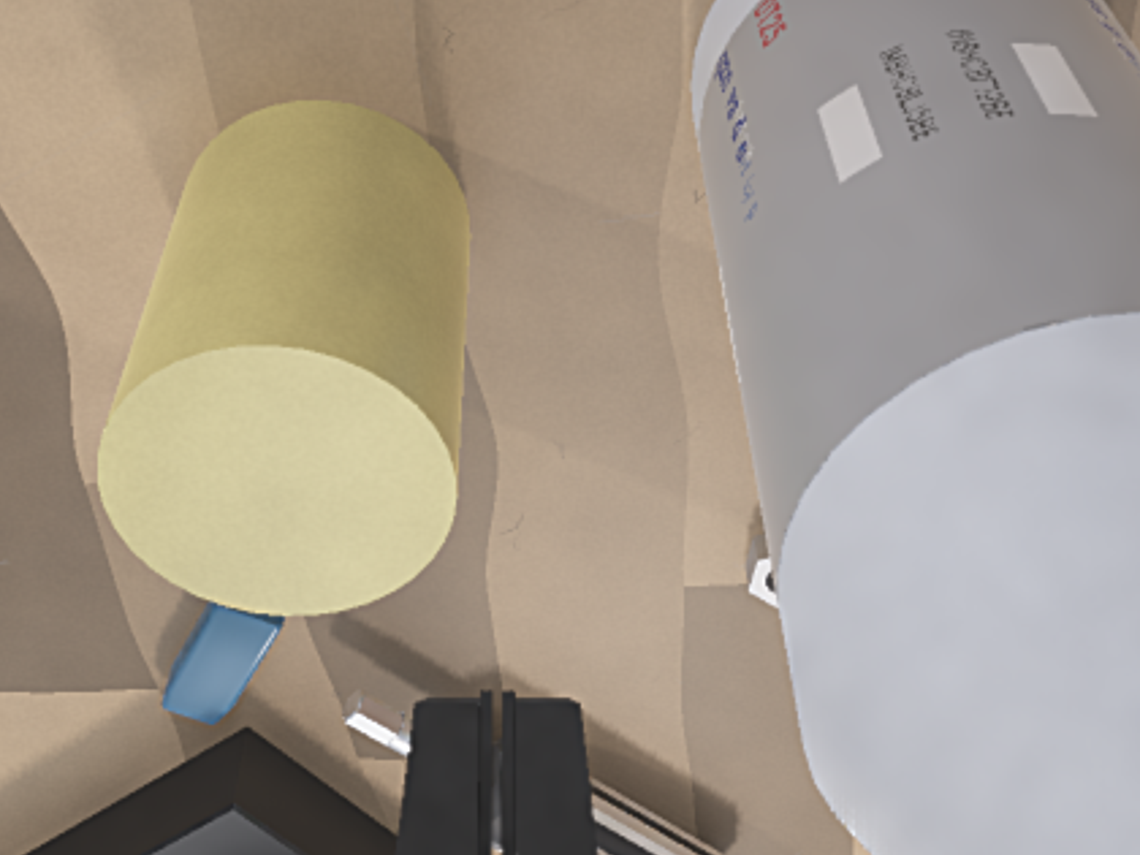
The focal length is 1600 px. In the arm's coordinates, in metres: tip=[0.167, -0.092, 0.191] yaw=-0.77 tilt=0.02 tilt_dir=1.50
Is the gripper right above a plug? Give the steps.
Plug: pixel (218, 660)
Going straight down, the gripper lands at: (508, 147)
Error right in the image ≈ -0.054 m
Error up in the image ≈ -0.105 m
Image right, in the arm's axes = (cos(yaw), sin(yaw)) = (cos(-0.77), sin(-0.77)) = (0.718, -0.696)
Image up, in the arm's axes = (-sin(yaw), cos(yaw)) = (0.696, 0.718)
Move = error right × image right + error up × image up = -0.054 × (0.718, -0.696) + (-0.105) × (0.696, 0.718) = (-0.112, -0.038) m
New position = tip + move = (0.167, -0.092) + (-0.112, -0.038) = (0.055, -0.130) m
Length of the move = √((-0.112)² + (-0.038)²) = 0.118 m
Lined up (within 0.02 m)? 0.118 ≥ 0.02, so no
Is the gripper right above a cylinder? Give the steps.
Cylinder: pixel (297, 367)
Going straight down, the gripper lands at: (508, 147)
Error right in the image ≈ -0.025 m
Error up in the image ≈ 0.004 m
Image right, in the arm's axes = (cos(yaw), sin(yaw)) = (cos(-0.77), sin(-0.77)) = (0.718, -0.696)
Image up, in the arm's axes = (-sin(yaw), cos(yaw)) = (0.696, 0.718)
Move = error right × image right + error up × image up = -0.025 × (0.718, -0.696) + 0.004 × (0.696, 0.718) = (-0.015, 0.020) m
New position = tip + move = (0.167, -0.092) + (-0.015, 0.020) = (0.152, -0.072) m
Length of the move = √((-0.015)² + 0.020²) = 0.025 m
Lined up (within 0.02 m)? 0.025 ≥ 0.02, so no
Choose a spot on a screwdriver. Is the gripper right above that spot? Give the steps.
Screwdriver: pixel (633, 850)
Going straight down, the gripper lands at: (508, 147)
Error right in the image ≈ 0.026 m
Error up in the image ≈ -0.150 m
Image right, in the arm's axes = (cos(yaw), sin(yaw)) = (cos(-0.77), sin(-0.77)) = (0.718, -0.696)
Image up, in the arm's axes = (-sin(yaw), cos(yaw)) = (0.696, 0.718)
Move = error right × image right + error up × image up = 0.026 × (0.718, -0.696) + (-0.150) × (0.696, 0.718) = (-0.086, -0.126) m
New position = tip + move = (0.167, -0.092) + (-0.086, -0.126) = (0.081, -0.218) m
Length of the move = √((-0.086)² + (-0.126)²) = 0.153 m
Lined up (within 0.02 m)? 0.153 ≥ 0.02, so no
